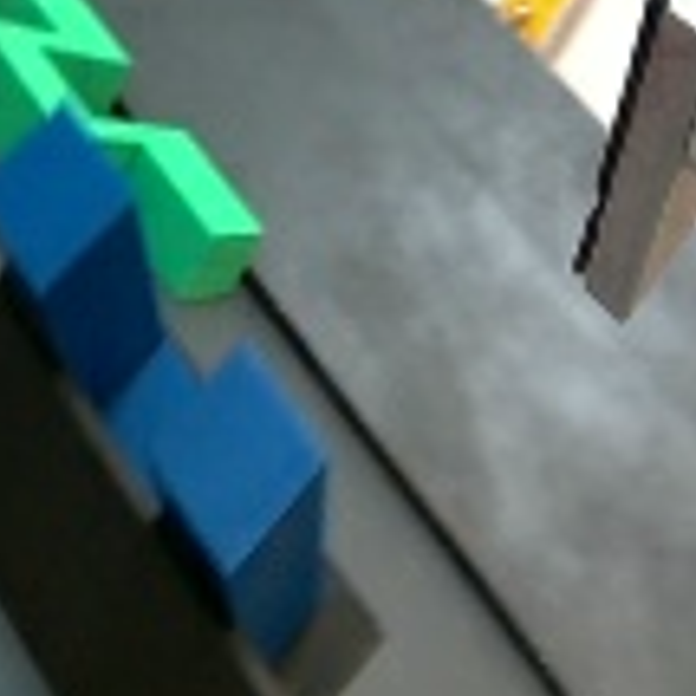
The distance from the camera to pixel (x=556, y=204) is 54.0 cm.
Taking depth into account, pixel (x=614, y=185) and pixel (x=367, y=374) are 38.0 cm apart.
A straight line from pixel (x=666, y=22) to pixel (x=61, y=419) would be 20.0 cm long.
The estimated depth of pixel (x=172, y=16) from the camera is 56.0 cm.
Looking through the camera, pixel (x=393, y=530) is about 45.8 cm away.
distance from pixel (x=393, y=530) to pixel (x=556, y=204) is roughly 16.9 cm
